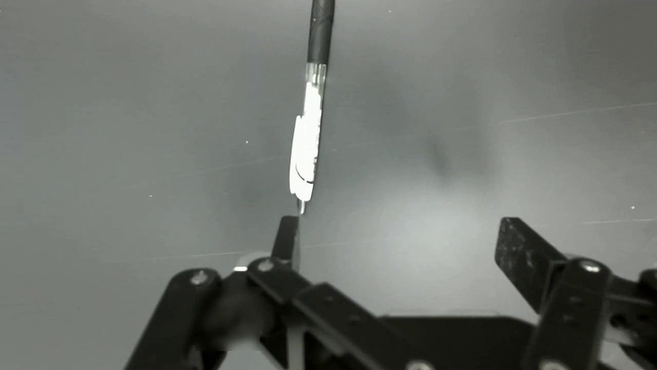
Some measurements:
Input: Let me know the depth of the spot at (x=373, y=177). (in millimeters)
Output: 238 millimetres.
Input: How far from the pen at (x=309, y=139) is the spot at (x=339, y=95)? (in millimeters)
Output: 32 millimetres.
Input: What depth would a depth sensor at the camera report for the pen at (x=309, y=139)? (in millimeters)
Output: 232 millimetres.
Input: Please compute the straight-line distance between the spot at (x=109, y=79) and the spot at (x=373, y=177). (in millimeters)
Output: 174 millimetres.
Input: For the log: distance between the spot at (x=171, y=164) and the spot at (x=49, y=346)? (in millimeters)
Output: 180 millimetres.
